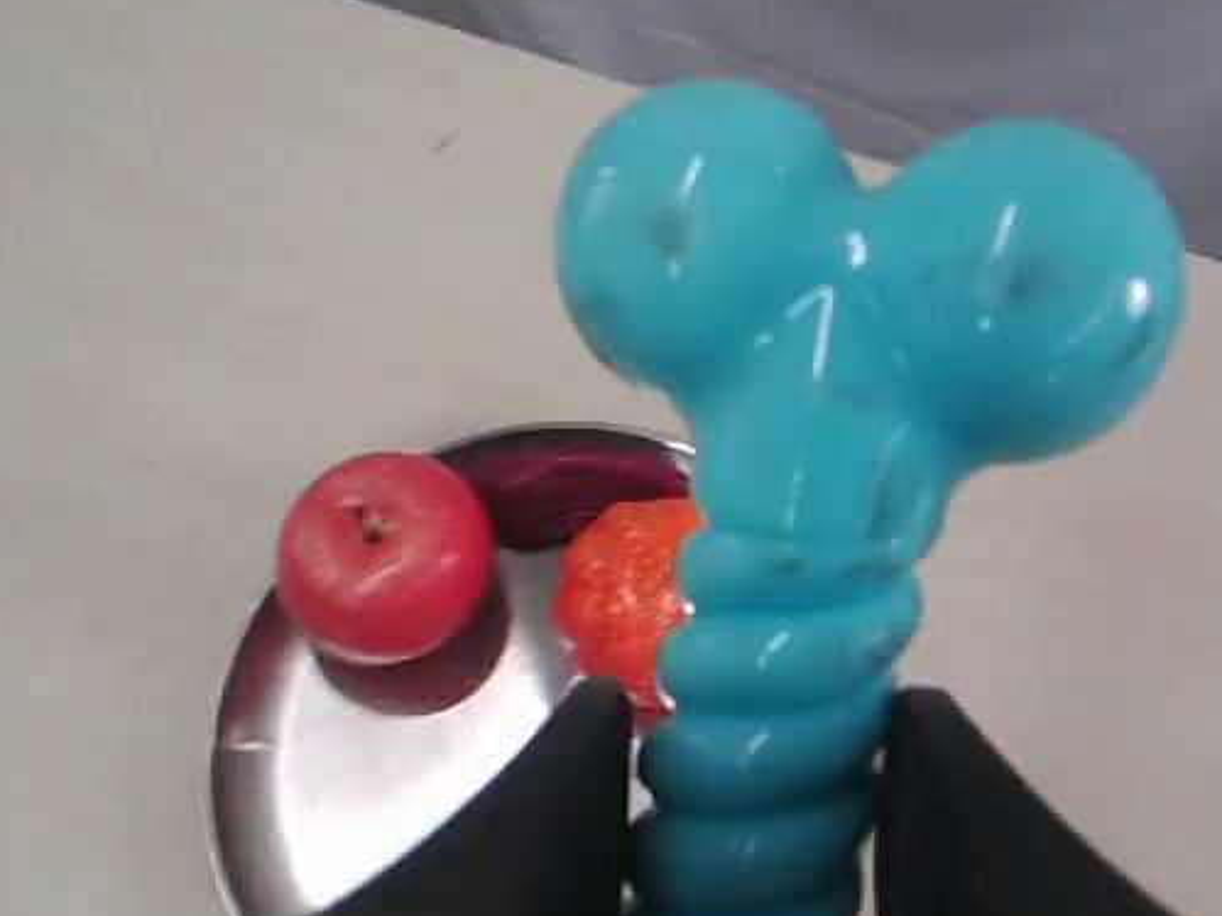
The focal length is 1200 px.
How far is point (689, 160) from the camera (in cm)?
11.0
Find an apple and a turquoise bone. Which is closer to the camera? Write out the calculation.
Apple: pixel (383, 557), depth ≈ 44.6 cm
Turquoise bone: pixel (794, 615), depth ≈ 11.0 cm
Depths: 11.0 < 44.6
Closer to the camera: turquoise bone
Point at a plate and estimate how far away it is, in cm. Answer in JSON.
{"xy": [358, 777], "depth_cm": 47.8}
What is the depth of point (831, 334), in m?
0.110
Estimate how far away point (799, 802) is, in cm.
11.0
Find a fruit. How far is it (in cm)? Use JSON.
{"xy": [623, 596], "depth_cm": 45.7}
